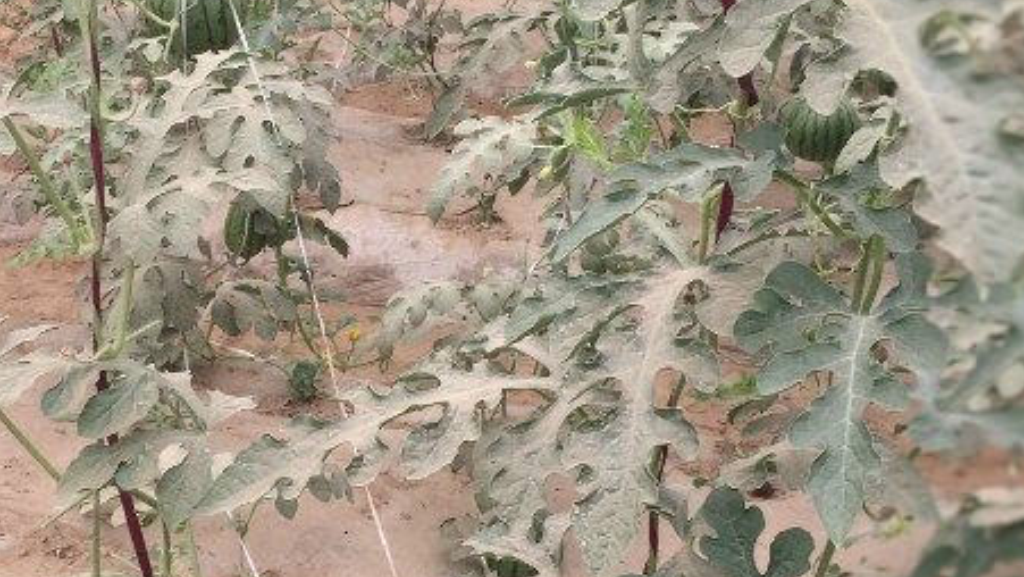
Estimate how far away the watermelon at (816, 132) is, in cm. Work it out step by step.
Edges: (783, 128), (859, 127)
Real size ≈ 15.9 cm
Apparent size = √((859 - 783)² + (128 - 127)²) = 76 px
Focal length ≈ 1500 px
Depth = focal length · real size / apparent size = 1500 · 15.9 / 76 = 313.8 cm
